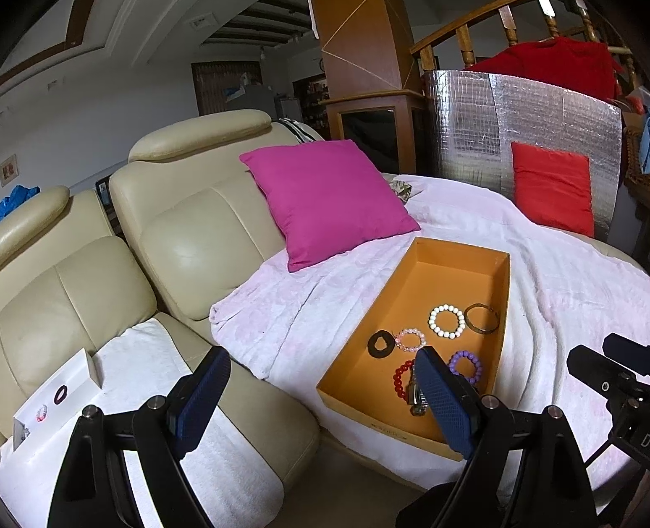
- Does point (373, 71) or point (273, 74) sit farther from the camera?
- Point (273, 74)
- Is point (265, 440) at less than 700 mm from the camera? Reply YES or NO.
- YES
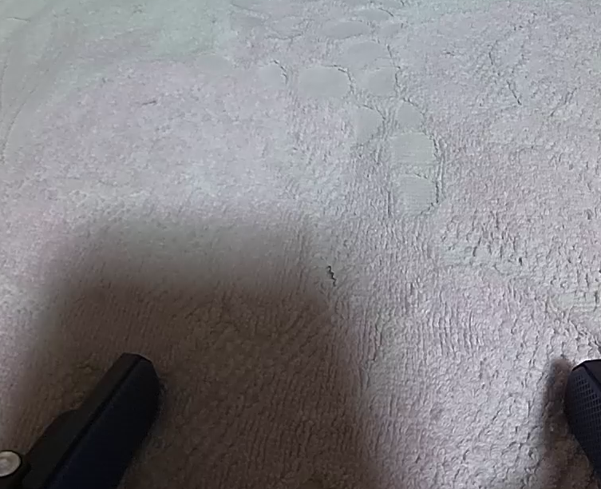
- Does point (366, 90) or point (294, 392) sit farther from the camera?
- Point (366, 90)
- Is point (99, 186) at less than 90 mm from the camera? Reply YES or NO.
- NO
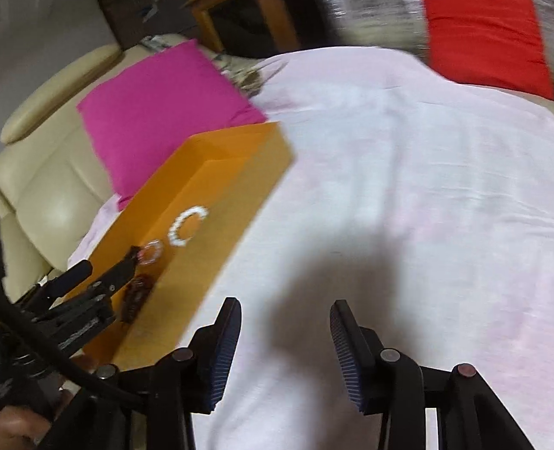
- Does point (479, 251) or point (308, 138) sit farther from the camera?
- Point (308, 138)
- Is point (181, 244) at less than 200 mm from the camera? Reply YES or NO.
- NO
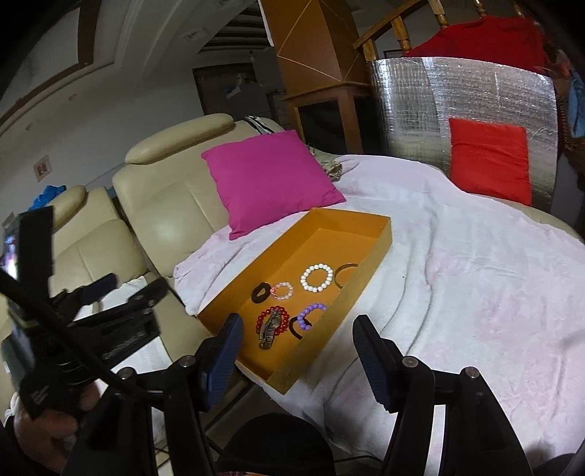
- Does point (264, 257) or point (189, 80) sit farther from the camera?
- Point (189, 80)
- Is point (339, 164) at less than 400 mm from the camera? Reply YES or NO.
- NO
